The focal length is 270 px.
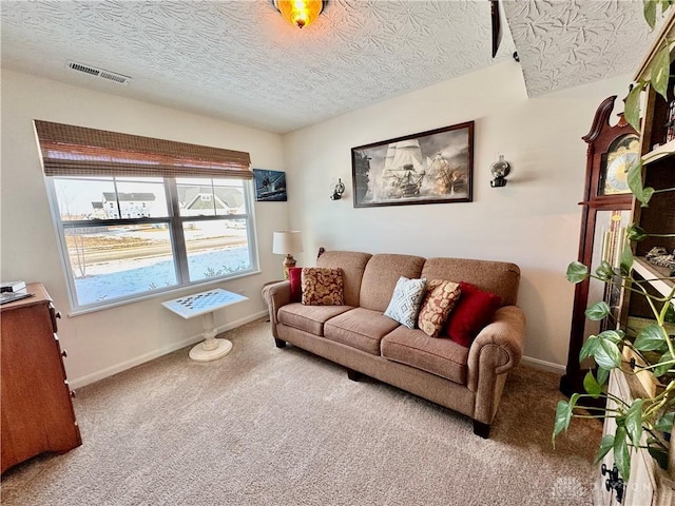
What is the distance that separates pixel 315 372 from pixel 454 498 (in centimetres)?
130

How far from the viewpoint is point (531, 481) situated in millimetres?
1361

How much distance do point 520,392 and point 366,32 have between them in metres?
2.66

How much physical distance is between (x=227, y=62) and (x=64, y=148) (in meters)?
1.48

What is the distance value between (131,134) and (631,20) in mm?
3447

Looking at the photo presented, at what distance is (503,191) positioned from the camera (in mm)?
2287

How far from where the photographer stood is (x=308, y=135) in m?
3.52

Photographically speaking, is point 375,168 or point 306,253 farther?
point 306,253

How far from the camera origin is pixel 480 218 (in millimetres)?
2420

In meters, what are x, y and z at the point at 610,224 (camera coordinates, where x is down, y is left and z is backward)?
(-0.18, -1.74, -1.75)

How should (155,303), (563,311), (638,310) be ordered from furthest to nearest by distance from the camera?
1. (155,303)
2. (563,311)
3. (638,310)

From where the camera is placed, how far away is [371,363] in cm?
206

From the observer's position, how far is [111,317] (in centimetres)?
246

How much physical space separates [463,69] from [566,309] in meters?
2.07

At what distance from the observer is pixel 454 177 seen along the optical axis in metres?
2.50

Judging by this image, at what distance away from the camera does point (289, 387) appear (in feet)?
7.14

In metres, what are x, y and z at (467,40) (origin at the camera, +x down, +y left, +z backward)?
(-1.42, -0.87, -1.83)

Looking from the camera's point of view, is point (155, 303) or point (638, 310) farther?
point (155, 303)

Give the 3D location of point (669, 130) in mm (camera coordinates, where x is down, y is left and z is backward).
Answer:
(-422, -1140, -945)

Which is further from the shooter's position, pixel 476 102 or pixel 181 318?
pixel 181 318

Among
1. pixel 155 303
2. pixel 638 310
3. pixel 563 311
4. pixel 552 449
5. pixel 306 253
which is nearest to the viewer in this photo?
pixel 638 310

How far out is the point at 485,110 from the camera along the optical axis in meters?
2.29

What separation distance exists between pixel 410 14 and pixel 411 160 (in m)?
1.28
